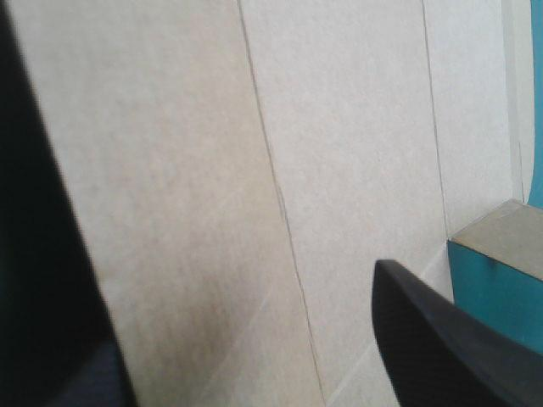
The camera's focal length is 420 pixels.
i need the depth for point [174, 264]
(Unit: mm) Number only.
125
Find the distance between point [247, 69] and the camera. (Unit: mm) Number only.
151
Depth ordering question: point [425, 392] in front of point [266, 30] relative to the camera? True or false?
true
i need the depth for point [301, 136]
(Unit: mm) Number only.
183
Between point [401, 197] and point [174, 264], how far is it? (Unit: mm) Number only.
172
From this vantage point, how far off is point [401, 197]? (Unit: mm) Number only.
257
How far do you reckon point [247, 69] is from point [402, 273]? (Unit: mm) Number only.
88
